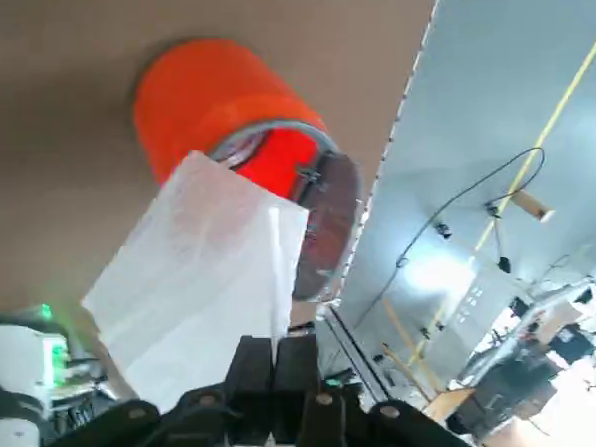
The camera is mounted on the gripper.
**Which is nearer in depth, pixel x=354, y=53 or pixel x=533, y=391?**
pixel x=354, y=53

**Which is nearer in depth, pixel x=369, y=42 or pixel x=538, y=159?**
pixel x=369, y=42

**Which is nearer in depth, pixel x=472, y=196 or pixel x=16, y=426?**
pixel x=16, y=426

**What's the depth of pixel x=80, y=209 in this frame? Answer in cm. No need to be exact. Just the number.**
52

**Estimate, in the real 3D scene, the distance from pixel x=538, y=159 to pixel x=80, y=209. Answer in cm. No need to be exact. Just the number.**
274

